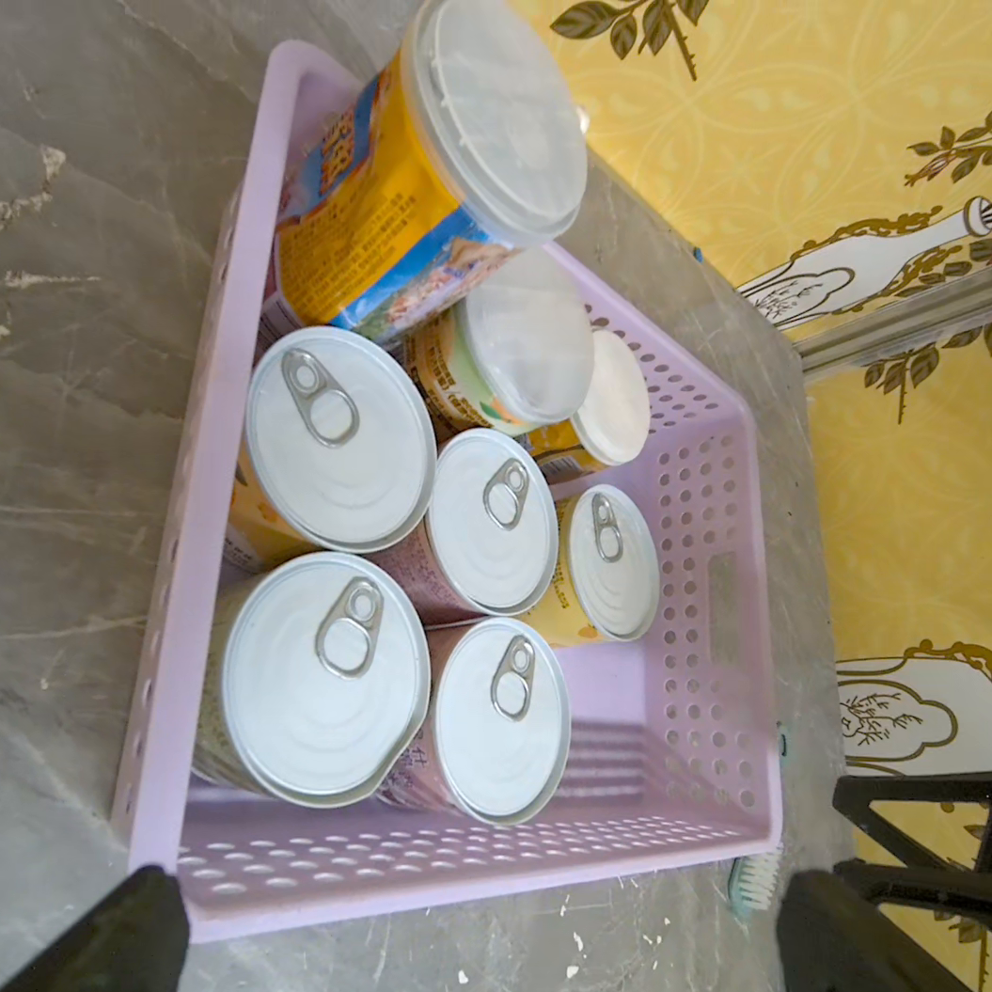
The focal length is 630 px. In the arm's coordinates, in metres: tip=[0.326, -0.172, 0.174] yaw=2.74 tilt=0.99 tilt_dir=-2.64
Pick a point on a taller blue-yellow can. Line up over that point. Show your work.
Taller blue-yellow can: pixel (424, 165)
Where the gripper would land: (134, 799)
Offset right in the picture ≈ 0.017 m
Offset up in the picture ≈ 0.160 m
Picture right, in the arm's axes = (cos(yaw), sin(yaw)) = (cos(2.74), sin(2.74)) = (-0.920, 0.391)
Picture up, in the arm's axes = (-sin(yaw), cos(yaw)) = (-0.391, -0.920)
Move = offset right · picture right + offset up · picture up = 0.017 · (-0.920, 0.391) + 0.160 · (-0.391, -0.920) = (-0.078, -0.141) m
Target = tip + move = (0.326, -0.172) + (-0.078, -0.141) = (0.248, -0.313) m
Length of the move = √((-0.078)² + (-0.141)²) = 0.161 m
Lined up before the move (within 0.02 m)? 0.161 ≥ 0.02, so no
